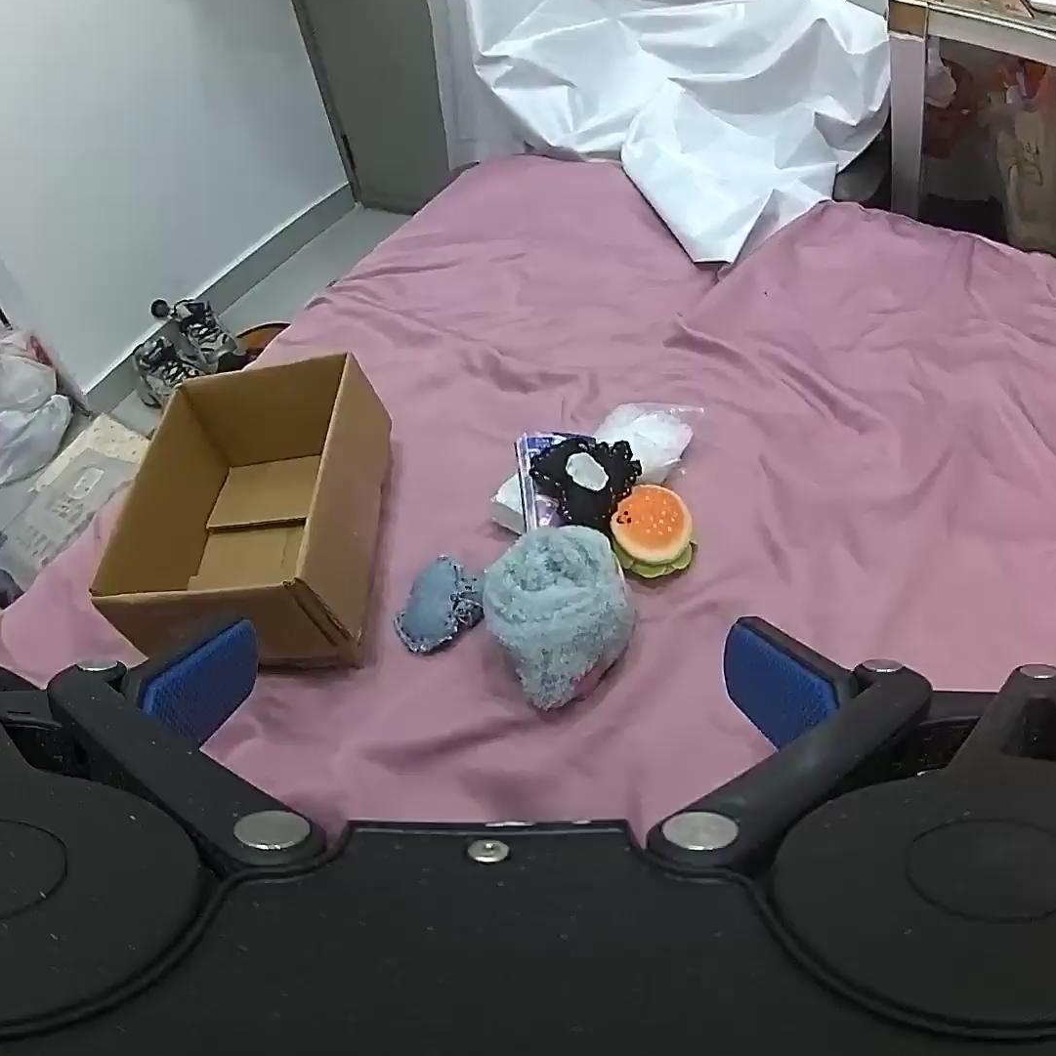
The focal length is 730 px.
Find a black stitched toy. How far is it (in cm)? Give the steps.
Pixel: (590, 508)
Opposite edges: (543, 452), (624, 497)
Apparent size = √((624 - 543)² + (497 - 452)²) = 93 px
Actual size ≈ 5.6 cm
Distance = focal length · actual size / apparent size = 730 · 5.6 / 93 = 44.0 cm
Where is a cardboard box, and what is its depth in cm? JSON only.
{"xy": [253, 503], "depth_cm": 54.3}
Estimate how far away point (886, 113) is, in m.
0.678
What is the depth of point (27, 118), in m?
1.112
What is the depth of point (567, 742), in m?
0.361
